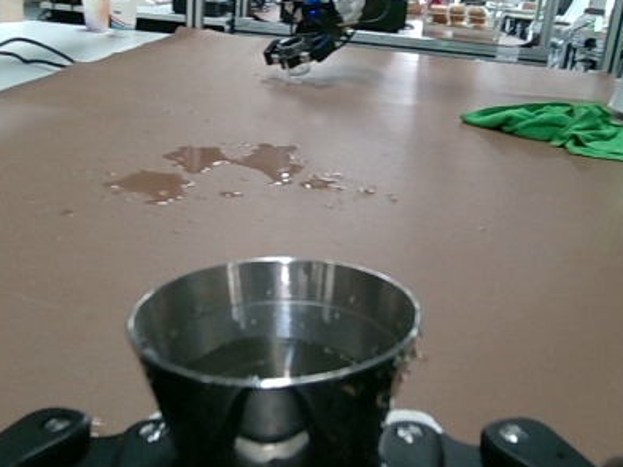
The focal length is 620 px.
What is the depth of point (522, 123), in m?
0.863
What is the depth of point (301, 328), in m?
0.136
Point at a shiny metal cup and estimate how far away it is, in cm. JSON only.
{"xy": [274, 358], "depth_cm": 13.2}
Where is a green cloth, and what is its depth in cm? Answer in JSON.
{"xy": [582, 127], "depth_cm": 84.3}
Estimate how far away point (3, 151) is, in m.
0.574
